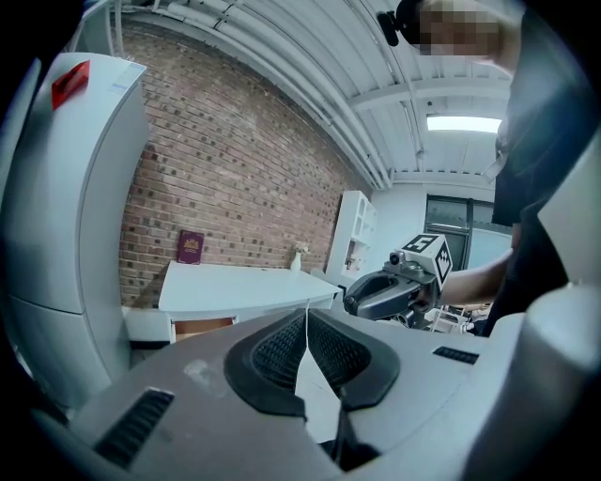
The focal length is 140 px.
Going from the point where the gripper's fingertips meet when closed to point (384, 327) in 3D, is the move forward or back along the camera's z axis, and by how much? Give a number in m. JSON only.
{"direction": "back", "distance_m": 0.047}

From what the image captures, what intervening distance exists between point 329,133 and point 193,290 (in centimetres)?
214.0

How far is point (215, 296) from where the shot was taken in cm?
57.5

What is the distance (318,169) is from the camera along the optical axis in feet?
5.215

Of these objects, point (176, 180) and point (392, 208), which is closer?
point (176, 180)

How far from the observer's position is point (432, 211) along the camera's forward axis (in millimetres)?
2177

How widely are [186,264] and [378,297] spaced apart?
1.078 meters

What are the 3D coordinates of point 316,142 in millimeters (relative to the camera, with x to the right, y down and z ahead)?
(160, -1189, 1502)

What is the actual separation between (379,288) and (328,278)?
1.718 m

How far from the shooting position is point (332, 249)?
1.904 meters

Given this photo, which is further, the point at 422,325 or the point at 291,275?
the point at 291,275

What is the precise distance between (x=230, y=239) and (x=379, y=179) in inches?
103.00

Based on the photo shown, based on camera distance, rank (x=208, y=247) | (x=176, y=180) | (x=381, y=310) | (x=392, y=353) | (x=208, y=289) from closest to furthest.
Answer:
(x=392, y=353), (x=381, y=310), (x=208, y=289), (x=176, y=180), (x=208, y=247)

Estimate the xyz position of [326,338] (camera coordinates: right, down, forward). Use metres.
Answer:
(0.014, 0.060, 0.077)

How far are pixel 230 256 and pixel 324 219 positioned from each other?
47.62 inches

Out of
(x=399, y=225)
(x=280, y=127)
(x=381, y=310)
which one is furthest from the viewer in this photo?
(x=399, y=225)

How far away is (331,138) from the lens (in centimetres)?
168.3

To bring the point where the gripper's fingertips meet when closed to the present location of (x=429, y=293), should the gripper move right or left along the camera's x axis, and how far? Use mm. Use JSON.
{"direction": "right", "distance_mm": 184}

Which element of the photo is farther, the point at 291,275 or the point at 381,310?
the point at 291,275

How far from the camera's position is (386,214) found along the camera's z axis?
256.1 centimetres

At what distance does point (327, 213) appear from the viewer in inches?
72.05

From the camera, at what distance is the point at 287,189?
1341mm

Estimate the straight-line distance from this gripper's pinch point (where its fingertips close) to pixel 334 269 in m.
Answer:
1.803

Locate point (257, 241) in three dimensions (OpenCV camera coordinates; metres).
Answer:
(-0.402, 0.006, 1.216)

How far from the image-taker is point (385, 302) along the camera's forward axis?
16.2cm

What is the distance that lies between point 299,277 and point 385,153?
99.06 inches

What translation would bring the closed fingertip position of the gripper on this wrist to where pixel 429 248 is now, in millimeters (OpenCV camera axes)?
(187, -42, 68)
